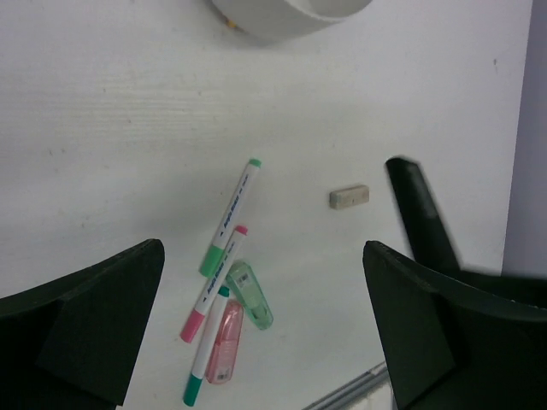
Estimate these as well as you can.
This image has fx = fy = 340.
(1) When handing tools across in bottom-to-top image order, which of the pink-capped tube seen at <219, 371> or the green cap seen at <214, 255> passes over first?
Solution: The pink-capped tube.
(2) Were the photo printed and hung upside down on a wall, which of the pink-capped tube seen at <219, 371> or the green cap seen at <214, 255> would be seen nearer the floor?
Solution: The green cap.
